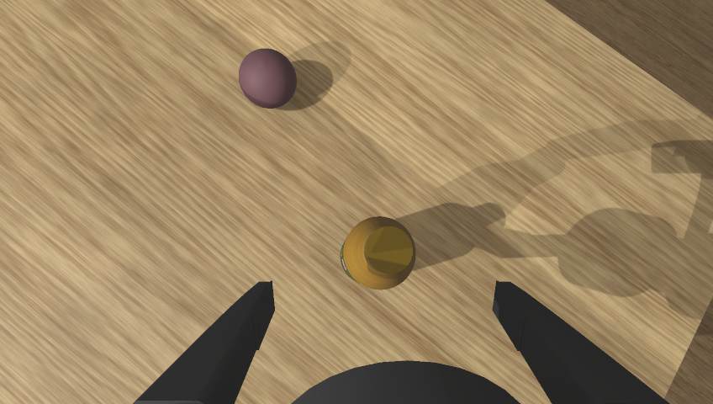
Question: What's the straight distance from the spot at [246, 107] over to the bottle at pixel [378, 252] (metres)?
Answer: approximately 0.239 m

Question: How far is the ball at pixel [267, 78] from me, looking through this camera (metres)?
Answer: approximately 0.304 m

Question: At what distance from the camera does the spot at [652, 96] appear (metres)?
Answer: approximately 0.397 m

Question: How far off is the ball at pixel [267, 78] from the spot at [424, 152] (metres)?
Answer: approximately 0.177 m

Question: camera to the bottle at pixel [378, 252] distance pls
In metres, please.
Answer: approximately 0.206 m

